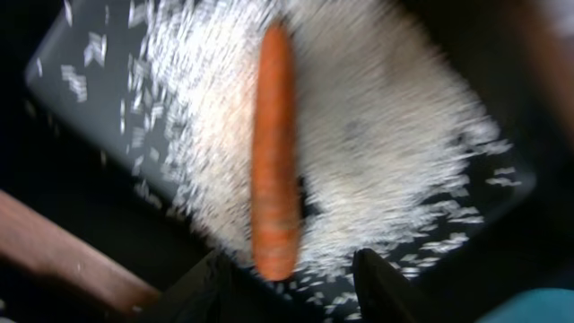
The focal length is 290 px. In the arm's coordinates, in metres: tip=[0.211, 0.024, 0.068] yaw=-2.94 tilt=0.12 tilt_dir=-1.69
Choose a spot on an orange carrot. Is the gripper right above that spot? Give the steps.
Orange carrot: pixel (275, 216)
Going straight down, the gripper lands at: (282, 193)
Offset right in the image: about -0.004 m
Offset up in the image: about -0.013 m
Image right, in the arm's axes = (cos(yaw), sin(yaw)) = (cos(-2.94), sin(-2.94)) = (-0.980, -0.200)
Image up, in the arm's axes = (-sin(yaw), cos(yaw)) = (0.200, -0.980)
Move = offset right * image right + offset up * image up = -0.004 * (-0.980, -0.200) + (-0.013) * (0.200, -0.980) = (0.001, 0.014) m
Goal = tip + move = (0.211, 0.024) + (0.001, 0.014) = (0.212, 0.038) m
Length of the move = sqrt(0.001^2 + 0.014^2) = 0.014 m
Lined up (within 0.02 m)? 0.014 < 0.02, so yes
